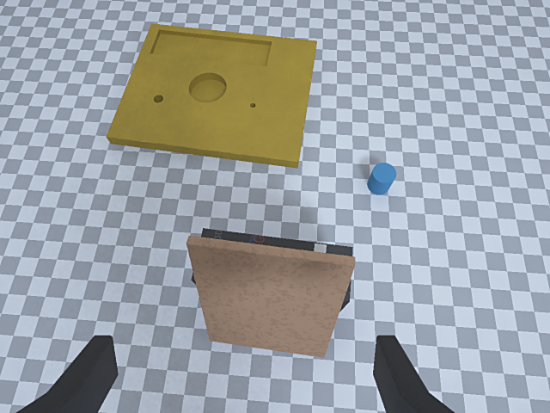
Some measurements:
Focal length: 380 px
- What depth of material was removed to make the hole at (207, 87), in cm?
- 1.0 cm
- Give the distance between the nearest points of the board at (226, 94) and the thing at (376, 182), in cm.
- 6.5 cm
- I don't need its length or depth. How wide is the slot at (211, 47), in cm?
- 3.5 cm
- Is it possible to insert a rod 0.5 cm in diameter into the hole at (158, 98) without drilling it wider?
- Yes
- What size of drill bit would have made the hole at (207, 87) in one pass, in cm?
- 3.8 cm
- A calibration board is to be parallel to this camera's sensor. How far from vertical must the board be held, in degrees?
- 66 deg
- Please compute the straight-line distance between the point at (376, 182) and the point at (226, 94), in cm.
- 17.1 cm
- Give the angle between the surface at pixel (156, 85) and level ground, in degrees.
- 0 deg
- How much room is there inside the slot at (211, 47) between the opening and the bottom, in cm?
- 0.5 cm
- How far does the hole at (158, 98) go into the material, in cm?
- 0.7 cm
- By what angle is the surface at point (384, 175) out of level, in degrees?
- 0 deg
